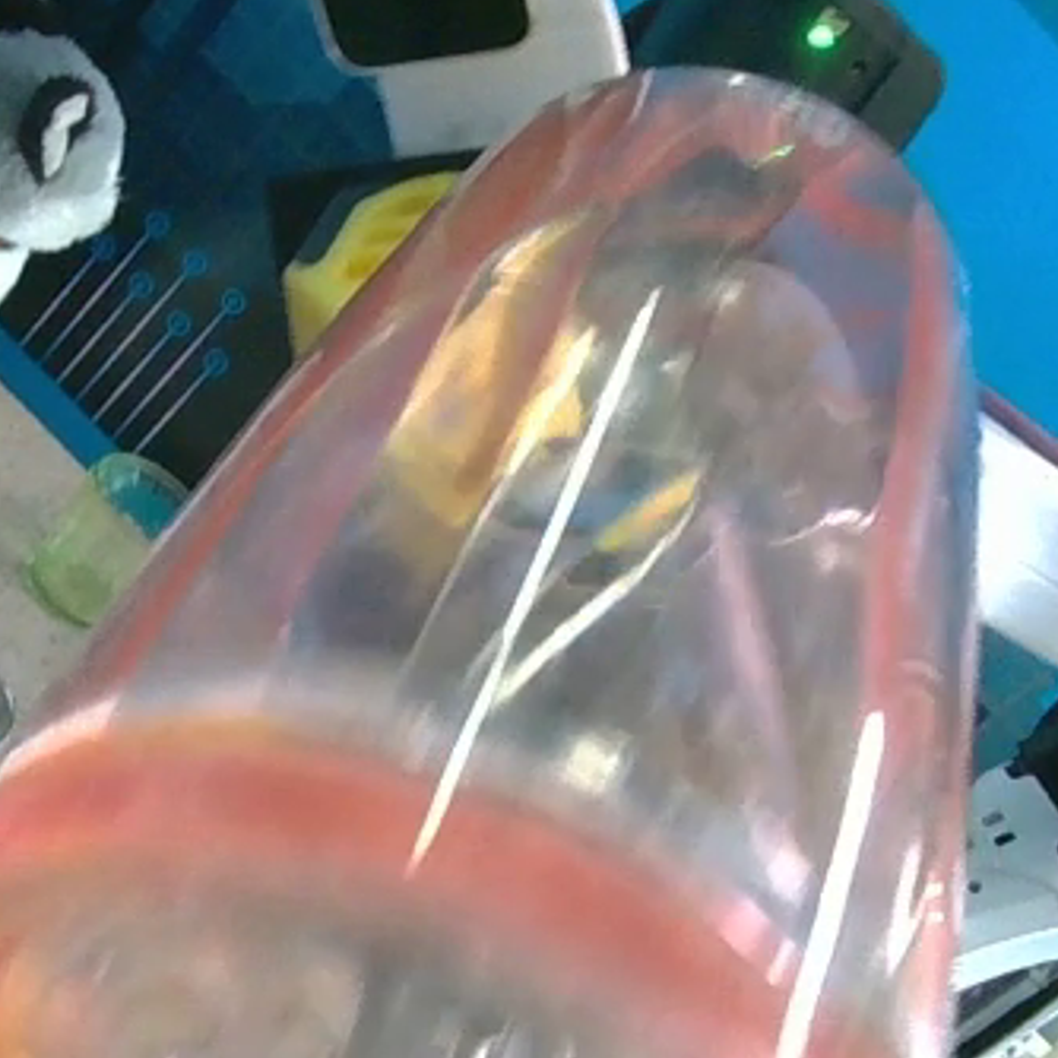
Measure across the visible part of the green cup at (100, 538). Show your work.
Real size ≈ 9.6 cm
Edge pixels: (51, 610), (152, 464)
Size in the image = sqrt((152 - 51)^2 + (610 - 464)^2) = 178 px
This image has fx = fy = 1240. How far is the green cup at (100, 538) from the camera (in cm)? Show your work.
Distance = focal length * real size / size in the image = 1240 * 9.6 / 178 = 66.9 cm
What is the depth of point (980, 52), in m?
0.704
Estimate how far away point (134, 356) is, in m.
0.847
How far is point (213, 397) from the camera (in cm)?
84.2
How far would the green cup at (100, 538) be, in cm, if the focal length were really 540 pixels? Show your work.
Distance = focal length * real size / size in the image = 540 * 9.6 / 178 = 29.1 cm
